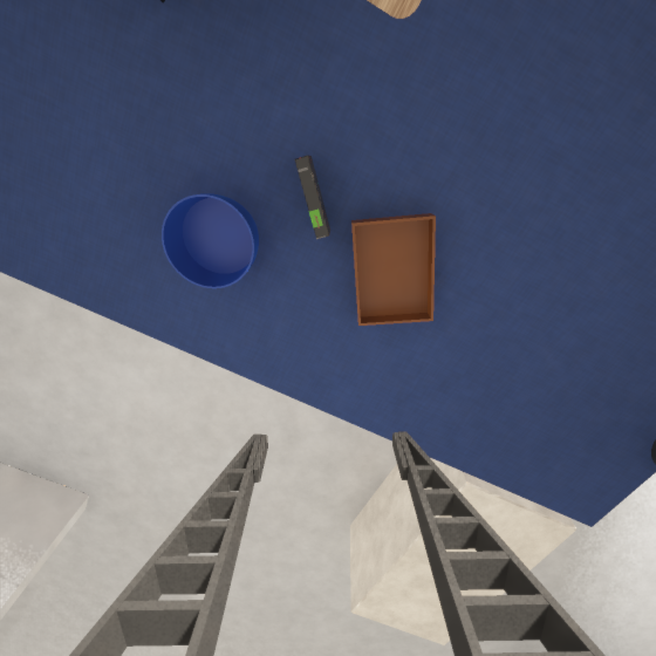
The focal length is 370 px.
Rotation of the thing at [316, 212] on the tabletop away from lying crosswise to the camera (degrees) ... 75
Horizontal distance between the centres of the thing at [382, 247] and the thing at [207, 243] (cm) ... 16.8
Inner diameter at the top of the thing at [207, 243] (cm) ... 7.8
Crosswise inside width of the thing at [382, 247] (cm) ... 6.8
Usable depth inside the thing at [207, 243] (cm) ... 3.3
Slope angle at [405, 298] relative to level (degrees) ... 0
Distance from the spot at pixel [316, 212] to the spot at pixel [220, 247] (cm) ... 10.6
